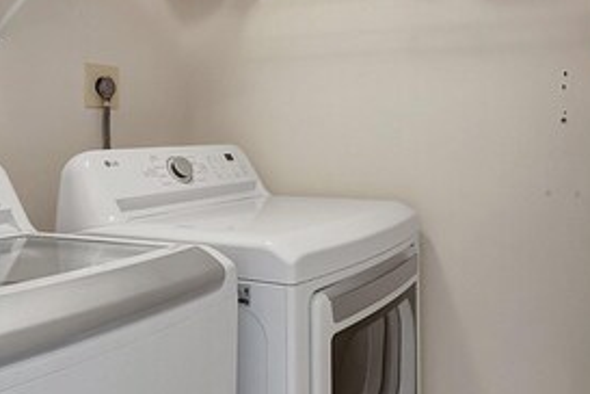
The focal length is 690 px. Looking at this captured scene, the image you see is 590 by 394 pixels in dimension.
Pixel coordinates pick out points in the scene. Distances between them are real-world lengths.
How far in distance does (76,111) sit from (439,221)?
1124mm

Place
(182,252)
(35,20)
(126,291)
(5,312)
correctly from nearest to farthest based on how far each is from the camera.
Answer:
(5,312) → (126,291) → (182,252) → (35,20)

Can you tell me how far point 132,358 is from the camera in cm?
96

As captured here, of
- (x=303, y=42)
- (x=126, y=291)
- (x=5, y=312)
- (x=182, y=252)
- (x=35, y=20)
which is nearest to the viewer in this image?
(x=5, y=312)

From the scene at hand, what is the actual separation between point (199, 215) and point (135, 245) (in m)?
0.47

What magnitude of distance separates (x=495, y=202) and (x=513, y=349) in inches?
17.1

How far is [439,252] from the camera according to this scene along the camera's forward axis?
2.09 meters

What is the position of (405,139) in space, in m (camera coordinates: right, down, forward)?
(0.34, -0.18, 2.12)

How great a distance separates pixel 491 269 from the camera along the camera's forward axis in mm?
2024

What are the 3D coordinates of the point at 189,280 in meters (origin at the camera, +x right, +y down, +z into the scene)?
(-0.17, 0.13, 1.08)

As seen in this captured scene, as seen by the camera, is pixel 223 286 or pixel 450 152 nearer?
pixel 223 286

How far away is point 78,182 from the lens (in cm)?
160

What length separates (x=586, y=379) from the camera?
6.26ft

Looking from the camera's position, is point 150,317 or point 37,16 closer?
point 150,317

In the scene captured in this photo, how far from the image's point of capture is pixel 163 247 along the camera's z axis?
4.00 feet

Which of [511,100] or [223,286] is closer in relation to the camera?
[223,286]

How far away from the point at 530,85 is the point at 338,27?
0.63 m

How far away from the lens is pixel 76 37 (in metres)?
1.99

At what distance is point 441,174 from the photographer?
6.81ft

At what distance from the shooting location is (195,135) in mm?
2466

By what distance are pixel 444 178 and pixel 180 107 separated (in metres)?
0.97

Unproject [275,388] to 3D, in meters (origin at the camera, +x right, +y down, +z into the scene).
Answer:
(-0.04, 0.37, 1.32)

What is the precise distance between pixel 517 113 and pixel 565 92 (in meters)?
0.14
